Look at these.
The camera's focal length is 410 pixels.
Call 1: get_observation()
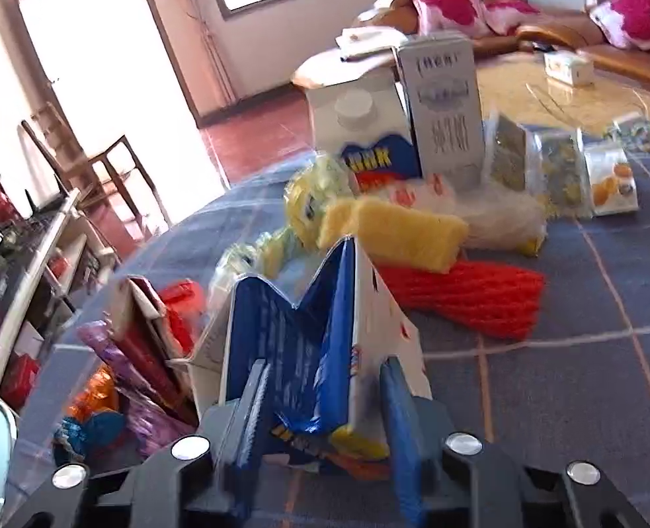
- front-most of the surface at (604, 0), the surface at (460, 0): surface at (604, 0)
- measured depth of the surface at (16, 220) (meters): 1.3
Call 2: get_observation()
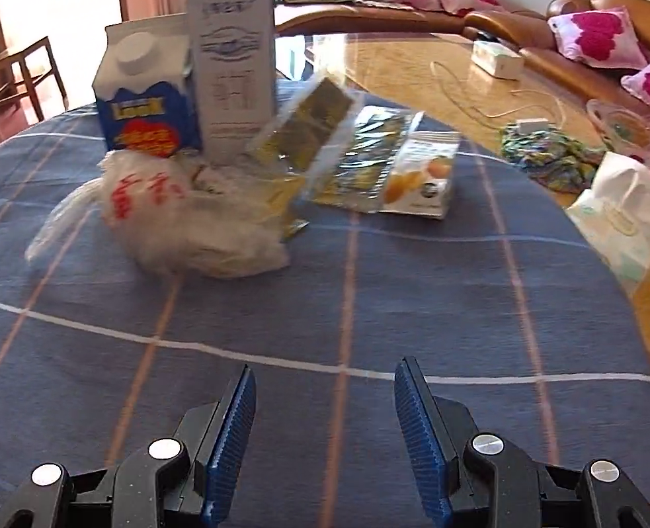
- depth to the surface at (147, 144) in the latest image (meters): 0.3
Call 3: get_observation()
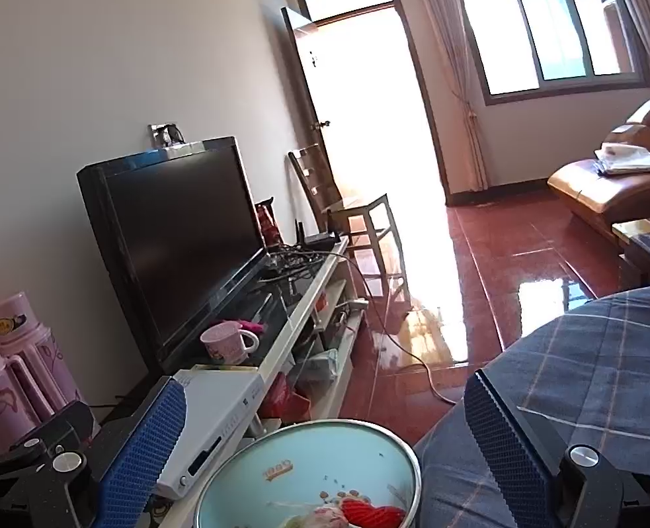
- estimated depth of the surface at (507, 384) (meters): 0.4
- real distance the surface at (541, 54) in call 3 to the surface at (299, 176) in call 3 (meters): 2.6
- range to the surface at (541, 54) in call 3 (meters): 3.0
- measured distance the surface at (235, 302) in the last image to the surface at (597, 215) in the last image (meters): 1.8
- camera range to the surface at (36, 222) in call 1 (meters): 1.3
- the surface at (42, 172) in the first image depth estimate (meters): 1.9
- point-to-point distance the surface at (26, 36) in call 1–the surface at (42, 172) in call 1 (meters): 1.1
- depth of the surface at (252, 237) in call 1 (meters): 0.4
